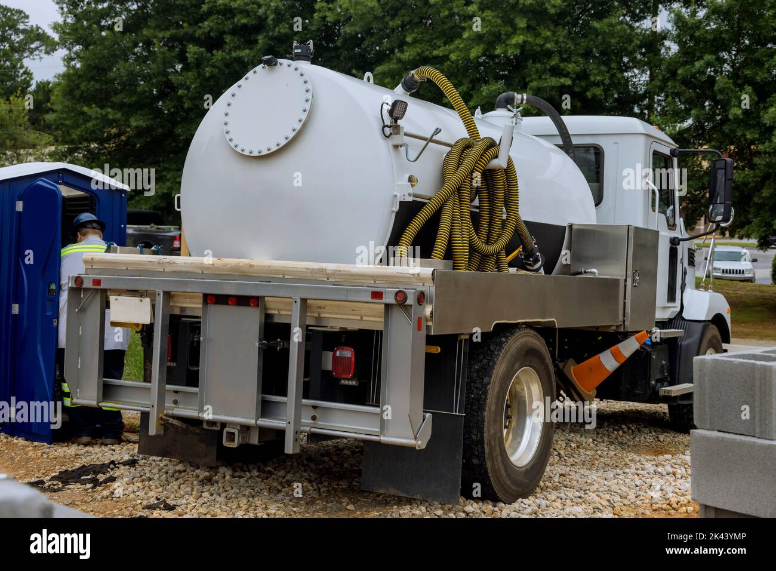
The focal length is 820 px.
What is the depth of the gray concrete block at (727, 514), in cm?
437.9
